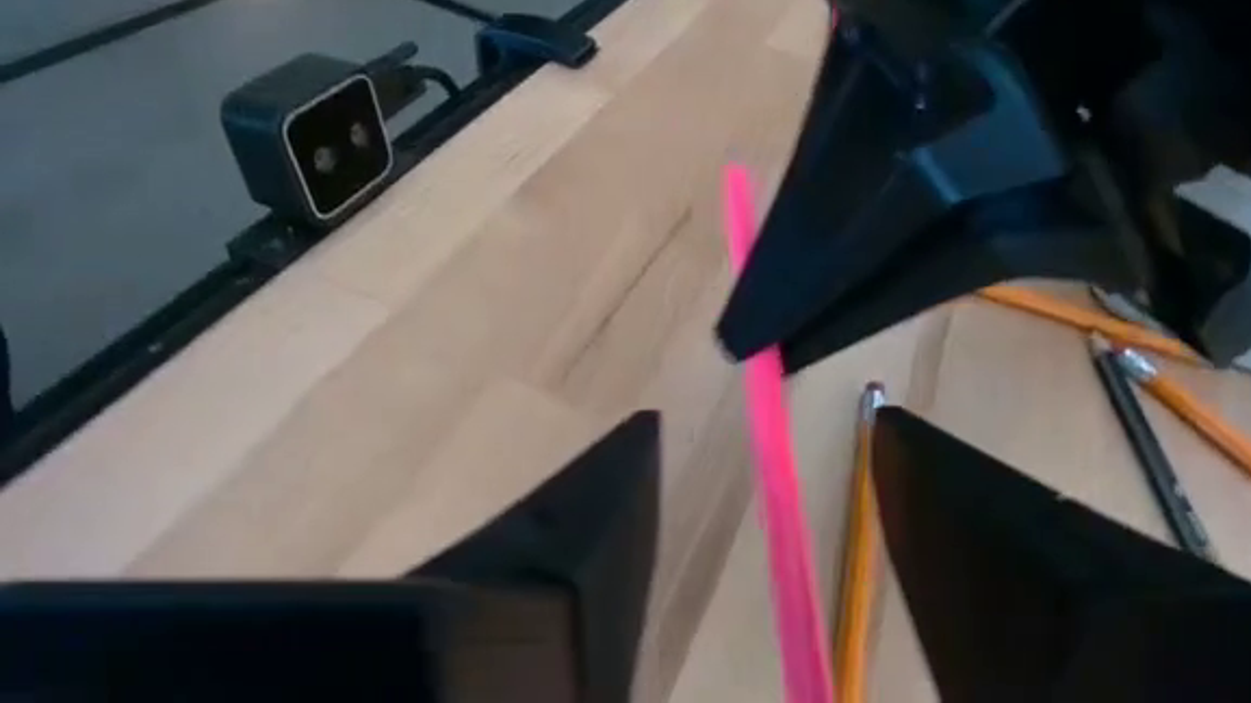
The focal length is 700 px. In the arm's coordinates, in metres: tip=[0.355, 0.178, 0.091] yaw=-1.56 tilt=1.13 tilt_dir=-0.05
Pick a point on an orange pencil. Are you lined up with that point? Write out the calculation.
Orange pencil: at (1230, 441)
Where the gripper would land, going straight down: (687, 663)
Gap right in the image ≈ 0.203 m
Gap up in the image ≈ 0.086 m
Image right, in the arm's axes = (cos(yaw), sin(yaw)) = (cos(-1.56), sin(-1.56)) = (0.011, -1.000)
Image up, in the arm's axes = (-sin(yaw), cos(yaw)) = (1.000, 0.011)
Move = gap right × image right + gap up × image up = 0.203 × (0.011, -1.000) + 0.086 × (1.000, 0.011) = (0.088, -0.202) m
Goal = tip + move = (0.355, 0.178) + (0.088, -0.202) = (0.443, -0.024) m
Length of the move = √(0.088² + (-0.202)²) = 0.220 m
Lined up (within 0.02 m)? 0.220 ≥ 0.02, so no
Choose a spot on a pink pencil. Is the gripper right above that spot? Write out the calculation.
Pink pencil: at (764, 378)
Where the gripper would land, going straight down: (687, 663)
Gap right in the image ≈ 0.008 m
Gap up in the image ≈ 0.036 m
Image right, in the arm's axes = (cos(yaw), sin(yaw)) = (cos(-1.56), sin(-1.56)) = (0.011, -1.000)
Image up, in the arm's axes = (-sin(yaw), cos(yaw)) = (1.000, 0.011)
Move = gap right × image right + gap up × image up = 0.008 × (0.011, -1.000) + 0.036 × (1.000, 0.011) = (0.036, -0.008) m
Goal = tip + move = (0.355, 0.178) + (0.036, -0.008) = (0.391, 0.170) m
Length of the move = √(0.036² + (-0.008)²) = 0.037 m
Lined up (within 0.02 m)? 0.037 ≥ 0.02, so no
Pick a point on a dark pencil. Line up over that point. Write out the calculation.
Dark pencil: at (1178, 510)
Where the gripper would land, going straight down: (687, 663)
Gap right in the image ≈ 0.166 m
Gap up in the image ≈ 0.054 m
Image right, in the arm's axes = (cos(yaw), sin(yaw)) = (cos(-1.56), sin(-1.56)) = (0.011, -1.000)
Image up, in the arm's axes = (-sin(yaw), cos(yaw)) = (1.000, 0.011)
Move = gap right × image right + gap up × image up = 0.166 × (0.011, -1.000) + 0.054 × (1.000, 0.011) = (0.056, -0.165) m
Goal = tip + move = (0.355, 0.178) + (0.056, -0.165) = (0.411, 0.013) m
Length of the move = √(0.056² + (-0.165)²) = 0.174 m
Lined up already (within 0.02 m)? 0.174 ≥ 0.02, so no
